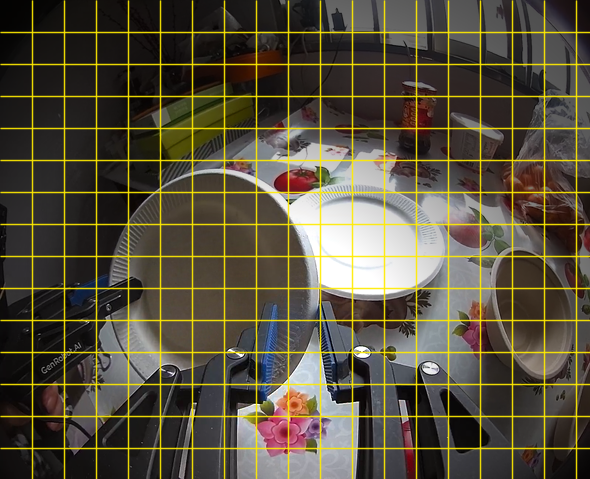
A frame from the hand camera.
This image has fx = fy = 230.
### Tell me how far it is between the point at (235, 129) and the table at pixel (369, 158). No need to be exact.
About 337mm, straight-line.

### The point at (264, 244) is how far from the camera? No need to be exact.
I'd estimate 150mm.

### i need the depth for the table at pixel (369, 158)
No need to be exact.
Somewhere near 350mm.

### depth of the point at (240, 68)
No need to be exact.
About 422mm.

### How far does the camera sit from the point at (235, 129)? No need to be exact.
489mm.

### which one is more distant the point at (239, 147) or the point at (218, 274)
Looks like the point at (239, 147).

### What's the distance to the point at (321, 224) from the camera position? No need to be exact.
About 250mm from the camera.

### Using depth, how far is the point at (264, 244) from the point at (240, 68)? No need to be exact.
It's about 542mm.

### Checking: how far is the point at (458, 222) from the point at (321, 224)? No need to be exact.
Roughly 180mm.

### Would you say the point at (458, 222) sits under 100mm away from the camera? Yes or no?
No

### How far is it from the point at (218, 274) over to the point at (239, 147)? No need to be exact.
412mm

